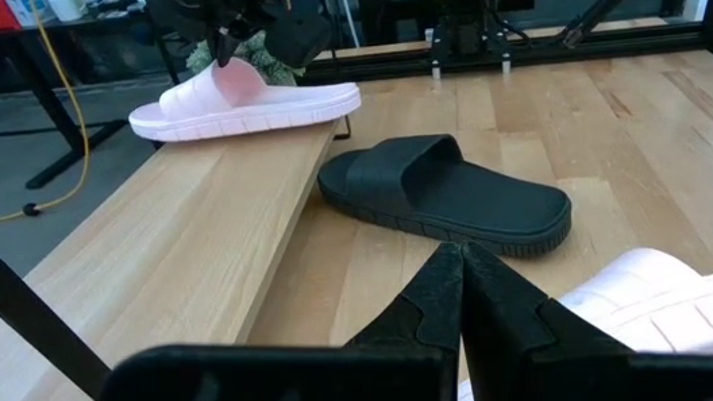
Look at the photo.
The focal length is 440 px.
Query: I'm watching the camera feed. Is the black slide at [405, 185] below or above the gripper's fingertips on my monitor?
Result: above
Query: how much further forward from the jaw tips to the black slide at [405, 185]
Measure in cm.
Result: 24.6
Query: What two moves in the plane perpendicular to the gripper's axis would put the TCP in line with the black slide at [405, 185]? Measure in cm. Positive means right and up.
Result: (-2.3, -6.9)
